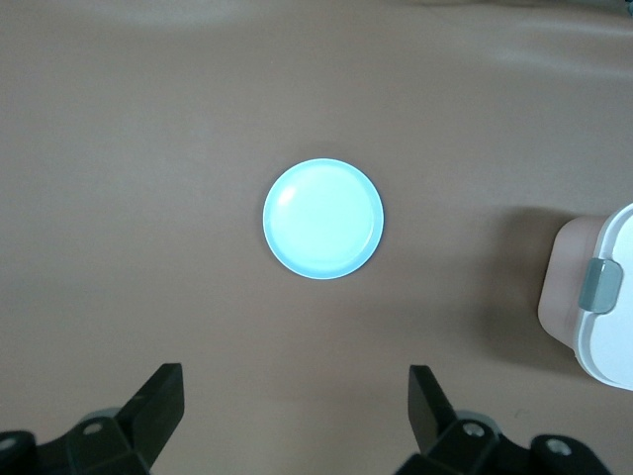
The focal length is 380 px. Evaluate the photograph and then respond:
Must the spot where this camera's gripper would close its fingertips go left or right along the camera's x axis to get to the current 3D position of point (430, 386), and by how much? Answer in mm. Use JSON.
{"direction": "right", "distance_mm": 49}

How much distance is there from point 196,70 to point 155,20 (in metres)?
0.10

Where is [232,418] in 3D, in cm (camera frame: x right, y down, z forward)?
(-14.4, 29.3, 63.4)

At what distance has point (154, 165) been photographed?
23.84 inches

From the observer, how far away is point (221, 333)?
2.048 feet

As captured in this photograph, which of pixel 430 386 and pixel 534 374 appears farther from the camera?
pixel 534 374

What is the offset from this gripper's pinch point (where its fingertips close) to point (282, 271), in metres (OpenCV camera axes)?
(-0.050, -0.014, 0.452)

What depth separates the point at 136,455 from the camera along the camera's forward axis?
3.47 inches

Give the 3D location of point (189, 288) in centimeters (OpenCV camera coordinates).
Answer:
(-21.1, 7.6, 61.9)

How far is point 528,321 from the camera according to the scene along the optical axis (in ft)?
2.03

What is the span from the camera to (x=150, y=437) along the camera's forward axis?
0.12 meters

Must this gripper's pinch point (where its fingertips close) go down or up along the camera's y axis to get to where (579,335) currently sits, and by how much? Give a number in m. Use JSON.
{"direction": "down", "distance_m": 0.055}

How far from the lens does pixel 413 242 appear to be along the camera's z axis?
61.2 cm

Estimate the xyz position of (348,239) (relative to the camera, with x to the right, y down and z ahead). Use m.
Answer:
(0.045, -0.003, 0.605)

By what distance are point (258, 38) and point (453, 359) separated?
59.8 centimetres

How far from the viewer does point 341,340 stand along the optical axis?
62.4cm

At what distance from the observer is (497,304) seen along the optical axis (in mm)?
618

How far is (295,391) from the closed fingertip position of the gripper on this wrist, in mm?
502

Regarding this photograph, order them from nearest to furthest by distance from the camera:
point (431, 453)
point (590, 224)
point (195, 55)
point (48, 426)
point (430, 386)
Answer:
1. point (431, 453)
2. point (430, 386)
3. point (590, 224)
4. point (195, 55)
5. point (48, 426)

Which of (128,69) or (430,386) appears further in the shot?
(128,69)

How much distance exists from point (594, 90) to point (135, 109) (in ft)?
2.36

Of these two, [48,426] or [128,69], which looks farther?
[48,426]

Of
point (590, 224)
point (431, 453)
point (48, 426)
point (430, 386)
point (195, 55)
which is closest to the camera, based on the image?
point (431, 453)

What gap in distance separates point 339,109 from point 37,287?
56.8 cm

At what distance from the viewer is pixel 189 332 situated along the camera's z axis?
2.049 ft

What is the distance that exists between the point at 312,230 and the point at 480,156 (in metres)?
0.29

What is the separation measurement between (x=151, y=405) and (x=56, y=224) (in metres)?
0.62
